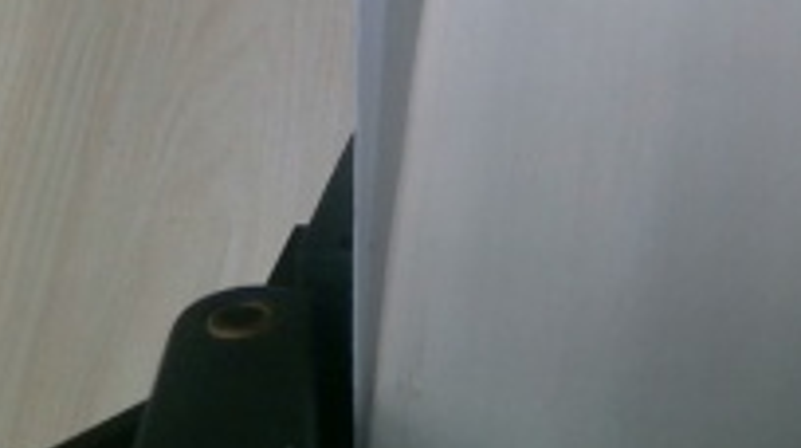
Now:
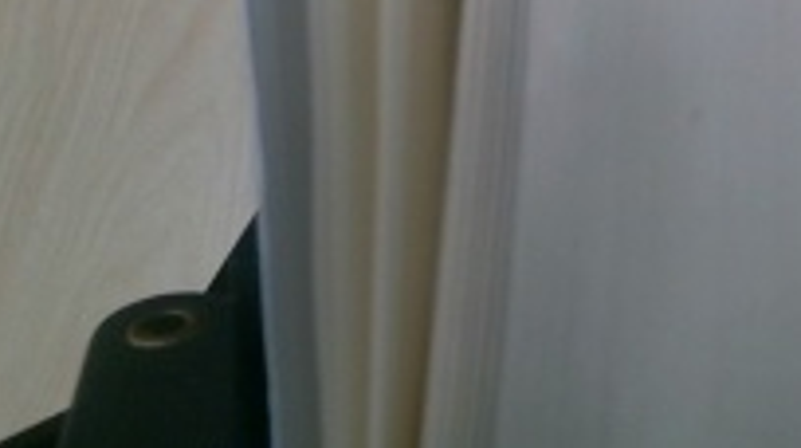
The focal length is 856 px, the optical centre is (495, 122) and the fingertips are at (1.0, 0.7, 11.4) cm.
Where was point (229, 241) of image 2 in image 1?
[289, 170]
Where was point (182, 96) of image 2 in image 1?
[236, 20]
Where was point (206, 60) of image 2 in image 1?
out of view
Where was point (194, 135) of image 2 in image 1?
[249, 56]
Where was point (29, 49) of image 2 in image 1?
out of view
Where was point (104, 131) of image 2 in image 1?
[166, 56]
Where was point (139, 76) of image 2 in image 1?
[196, 3]
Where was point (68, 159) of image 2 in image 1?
[136, 82]
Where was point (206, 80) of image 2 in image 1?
[257, 5]
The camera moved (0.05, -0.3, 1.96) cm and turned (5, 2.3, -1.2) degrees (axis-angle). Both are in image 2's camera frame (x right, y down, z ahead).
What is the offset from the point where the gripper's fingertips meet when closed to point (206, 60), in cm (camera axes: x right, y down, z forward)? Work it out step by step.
Same point in image 1: out of view, so can't triangulate
Estimated depth ≈ 29.6 cm
Right of the camera = (x - centre x) * depth / focal length = (206 - 495) * 29.6 / 856 = -10.0 cm
Down from the camera = (y - centre y) * depth / focal length = (60 - 122) * 29.6 / 856 = -2.1 cm
From the fingertips = (right, down, depth) - fingertips = (-10.0, -2.1, 29.6) - (1.0, 0.7, 11.4) = (-11.0, -2.8, 18.2) cm
Is that point where the fingertips would close? no
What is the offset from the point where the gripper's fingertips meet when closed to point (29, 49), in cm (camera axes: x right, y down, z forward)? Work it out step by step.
Same point in image 1: out of view, so can't triangulate
Estimated depth ≈ 29.5 cm
Right of the camera ≈ -16.2 cm
Down from the camera ≈ -2.6 cm
From the fingertips = (right, down, depth) - fingertips = (-16.2, -2.6, 29.5) - (1.0, 0.7, 11.4) = (-17.2, -3.3, 18.1) cm
Is that point where the fingertips would close? no
